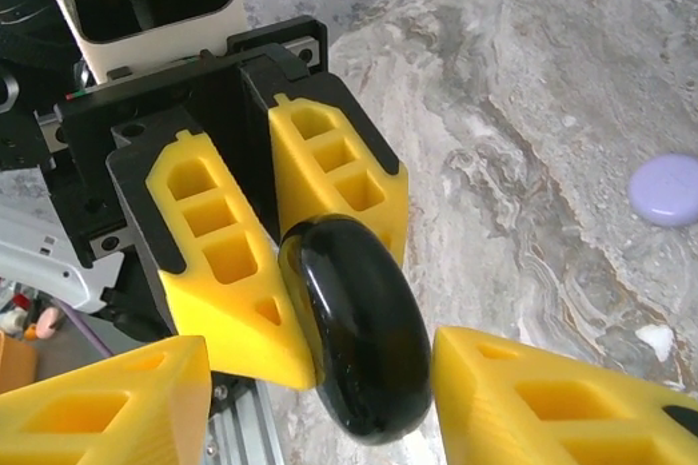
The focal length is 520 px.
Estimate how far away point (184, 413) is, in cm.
7.9
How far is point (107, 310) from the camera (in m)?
0.48
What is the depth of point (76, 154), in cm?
14.3
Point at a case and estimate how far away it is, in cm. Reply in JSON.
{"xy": [361, 337], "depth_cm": 9.6}
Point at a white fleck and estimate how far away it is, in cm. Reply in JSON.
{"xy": [653, 340], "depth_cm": 31.5}
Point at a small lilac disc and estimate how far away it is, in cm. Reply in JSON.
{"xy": [671, 191], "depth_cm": 33.0}
